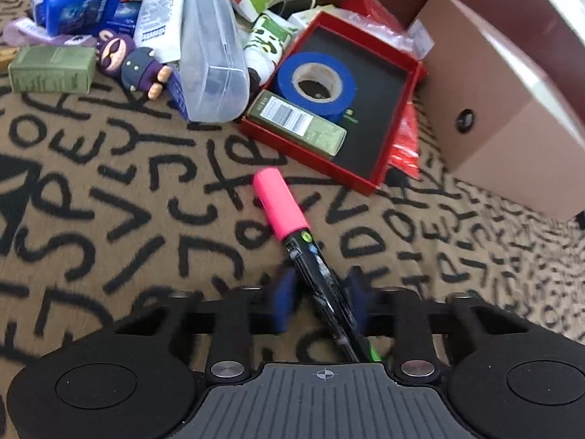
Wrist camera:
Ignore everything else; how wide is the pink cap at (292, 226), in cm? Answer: Somewhere near 2 centimetres.
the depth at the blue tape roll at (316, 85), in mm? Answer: Maybe 228 millimetres.
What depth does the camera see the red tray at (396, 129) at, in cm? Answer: The red tray at (396, 129) sits about 23 centimetres away.
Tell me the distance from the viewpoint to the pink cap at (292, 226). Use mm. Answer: The depth is 165 millimetres.
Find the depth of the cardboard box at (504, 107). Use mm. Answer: It's roughly 248 millimetres from the lens.
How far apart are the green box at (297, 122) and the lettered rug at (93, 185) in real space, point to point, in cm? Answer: Approximately 13 centimetres.
